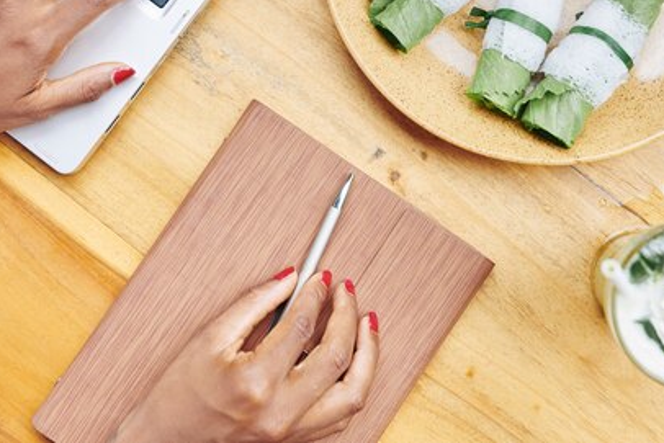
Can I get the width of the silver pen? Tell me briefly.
Around 0.3 inches, I'd say.
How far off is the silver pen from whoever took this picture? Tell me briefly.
Close to 30.7 inches.
